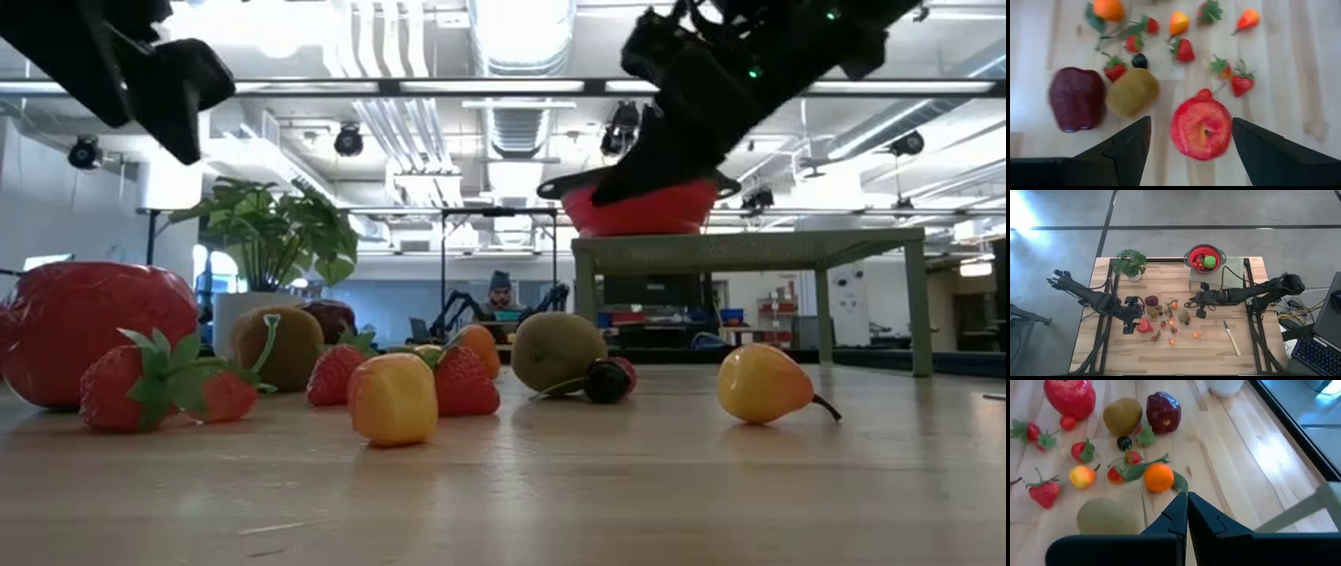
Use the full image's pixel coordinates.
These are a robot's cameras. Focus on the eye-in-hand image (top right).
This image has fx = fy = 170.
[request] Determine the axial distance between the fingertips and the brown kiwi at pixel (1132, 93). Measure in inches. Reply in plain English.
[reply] The axial distance from the jaws to the brown kiwi at pixel (1132, 93) is 3.8 inches.
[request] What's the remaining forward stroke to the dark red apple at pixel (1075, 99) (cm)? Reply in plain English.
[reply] To be level with the dark red apple at pixel (1075, 99), the gripper must still advance 8.6 centimetres.
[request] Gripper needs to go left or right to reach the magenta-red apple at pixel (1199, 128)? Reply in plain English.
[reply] Relative to my fingers, the magenta-red apple at pixel (1199, 128) is on my right.
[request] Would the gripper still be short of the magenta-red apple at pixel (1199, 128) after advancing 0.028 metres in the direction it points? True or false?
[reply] true
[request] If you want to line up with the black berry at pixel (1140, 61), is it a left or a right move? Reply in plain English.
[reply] With respect to the fingers, the black berry at pixel (1140, 61) is located on the left.
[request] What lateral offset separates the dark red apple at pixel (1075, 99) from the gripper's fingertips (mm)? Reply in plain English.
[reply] The lateral shift required before the jaws line up with the dark red apple at pixel (1075, 99) is 130 millimetres to the left.
